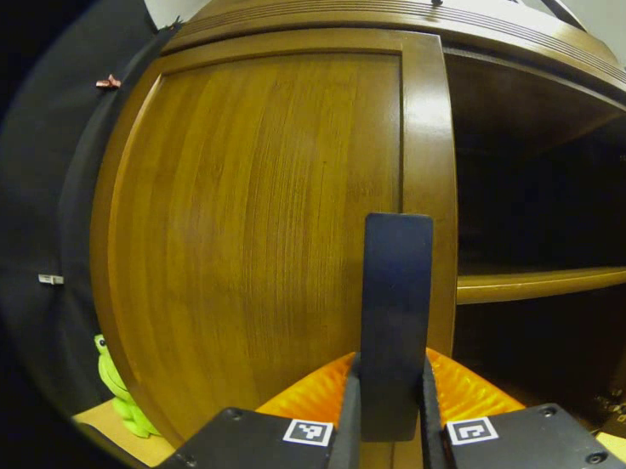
The flat dark bar handle at (397,291) is how far from the camera in cm? Format: JSON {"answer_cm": 10.1}
How far back from the lens is point (427,393) in cm? Format: JSON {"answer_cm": 8.2}
Who's farther from the camera here, point (281,332) or point (484,404)? Format: JSON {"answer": "point (281,332)"}
What is the depth value of point (308,70) in cm? Format: JSON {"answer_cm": 15.7}
